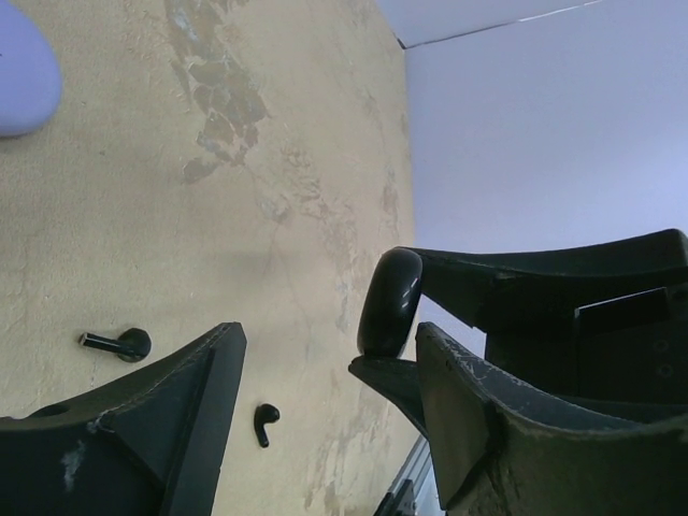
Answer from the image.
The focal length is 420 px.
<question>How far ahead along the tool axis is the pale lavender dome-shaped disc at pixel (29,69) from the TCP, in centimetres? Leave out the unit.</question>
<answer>7.2</answer>
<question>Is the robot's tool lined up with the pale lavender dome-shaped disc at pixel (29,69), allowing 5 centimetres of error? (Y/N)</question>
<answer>N</answer>
